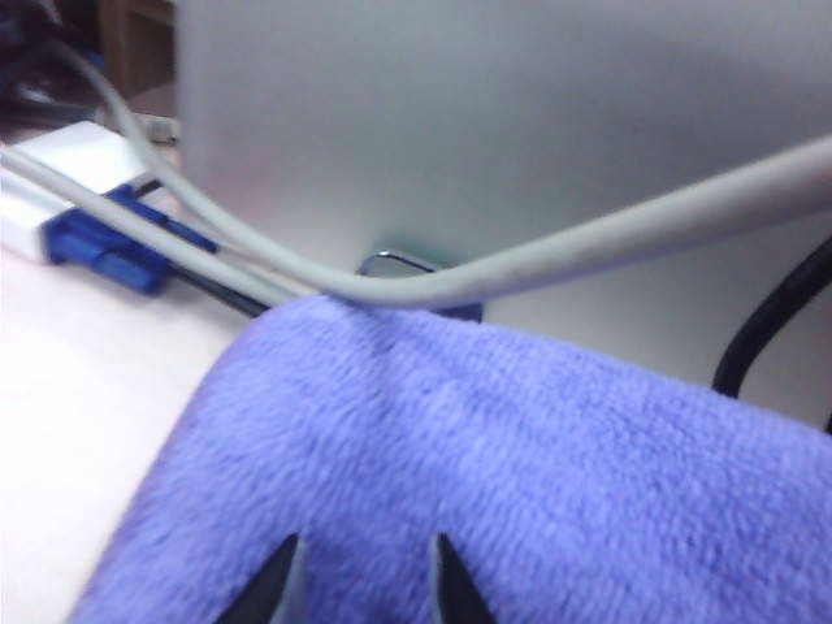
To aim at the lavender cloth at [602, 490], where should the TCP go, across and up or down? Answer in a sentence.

Shift it 4.0 centimeters right and 0.1 centimeters up.

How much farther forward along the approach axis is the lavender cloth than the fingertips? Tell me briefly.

1.0 centimeters forward.

